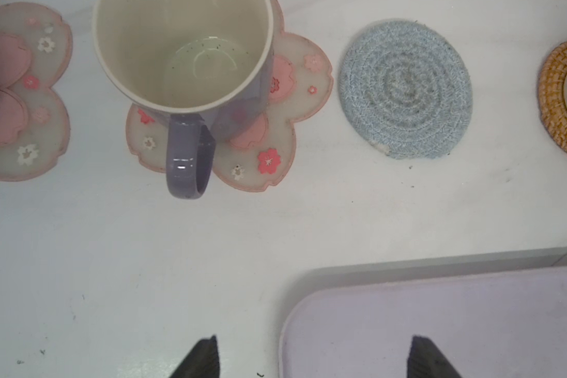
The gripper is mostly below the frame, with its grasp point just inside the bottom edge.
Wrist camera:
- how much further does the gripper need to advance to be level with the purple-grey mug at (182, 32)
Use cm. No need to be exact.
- 19 centimeters ahead.
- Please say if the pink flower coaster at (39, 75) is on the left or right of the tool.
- Left, that's it.
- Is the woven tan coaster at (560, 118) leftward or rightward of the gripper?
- Should be right.
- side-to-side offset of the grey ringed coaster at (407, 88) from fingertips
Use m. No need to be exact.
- 0.07 meters to the right to line up with the grey ringed coaster at (407, 88).
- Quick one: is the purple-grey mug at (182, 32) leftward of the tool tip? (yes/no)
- Yes.
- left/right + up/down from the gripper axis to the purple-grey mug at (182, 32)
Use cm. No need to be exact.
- The in-plane displacement from the gripper axis to the purple-grey mug at (182, 32) amounts to 9 centimeters to the left and 5 centimeters up.
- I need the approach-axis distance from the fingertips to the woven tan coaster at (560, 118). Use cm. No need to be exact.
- 20 centimeters in the pointing direction.
